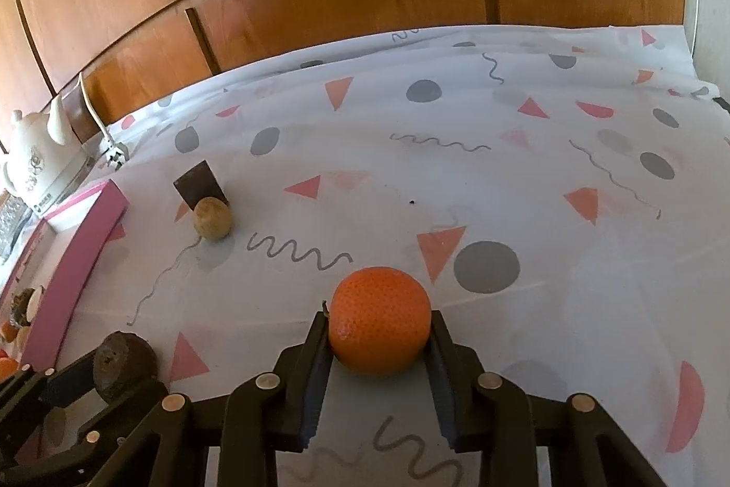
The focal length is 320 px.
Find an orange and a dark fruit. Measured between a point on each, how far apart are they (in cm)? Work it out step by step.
Orange: pixel (378, 308), depth ~ 9.7 cm
Dark fruit: pixel (124, 361), depth ~ 10.5 cm
Gap across the image ~ 12.4 cm
Depth gap = 10.5 - 9.7 = 0.8 cm
Straight-line distance = sqrt(gap across the image**2 + depth gap**2) = sqrt(12.4**2 + 0.8**2) = 12.4 cm
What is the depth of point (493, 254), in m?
0.140
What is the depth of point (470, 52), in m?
0.289
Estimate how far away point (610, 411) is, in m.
0.080
